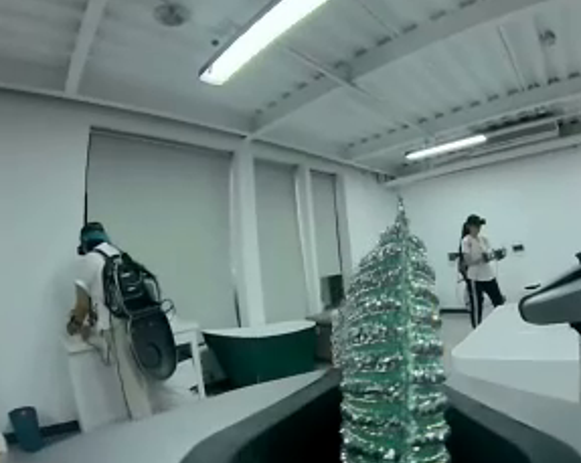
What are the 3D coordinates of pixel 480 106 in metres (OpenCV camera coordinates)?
(2.246, -1.555, 3.037)

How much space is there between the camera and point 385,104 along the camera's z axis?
316.6 centimetres

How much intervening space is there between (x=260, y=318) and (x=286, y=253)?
3.022ft

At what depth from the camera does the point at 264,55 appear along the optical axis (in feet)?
7.821

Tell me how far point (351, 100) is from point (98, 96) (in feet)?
8.106

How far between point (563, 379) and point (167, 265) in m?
3.334

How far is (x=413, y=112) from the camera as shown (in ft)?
11.140

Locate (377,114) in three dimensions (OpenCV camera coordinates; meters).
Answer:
(1.015, -1.444, 3.449)

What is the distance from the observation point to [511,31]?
1.768m

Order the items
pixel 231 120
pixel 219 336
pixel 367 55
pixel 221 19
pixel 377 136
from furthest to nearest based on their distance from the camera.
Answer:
pixel 377 136 > pixel 231 120 > pixel 219 336 > pixel 367 55 > pixel 221 19

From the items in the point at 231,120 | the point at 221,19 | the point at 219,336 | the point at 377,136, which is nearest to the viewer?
the point at 221,19

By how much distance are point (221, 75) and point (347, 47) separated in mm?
1040

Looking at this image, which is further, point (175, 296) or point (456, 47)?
point (175, 296)

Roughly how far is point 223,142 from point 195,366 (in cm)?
241.6

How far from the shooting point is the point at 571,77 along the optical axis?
216.4 cm

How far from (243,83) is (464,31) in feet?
6.600

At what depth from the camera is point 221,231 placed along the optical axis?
11.802 ft

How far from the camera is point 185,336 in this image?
2.527 meters

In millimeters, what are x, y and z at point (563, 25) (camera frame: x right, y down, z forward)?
(2120, -1733, 1526)

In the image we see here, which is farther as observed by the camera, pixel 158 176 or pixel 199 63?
pixel 158 176

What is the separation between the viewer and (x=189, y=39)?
6.980 feet

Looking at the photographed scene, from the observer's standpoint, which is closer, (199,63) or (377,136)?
(199,63)

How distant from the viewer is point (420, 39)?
1914 millimetres
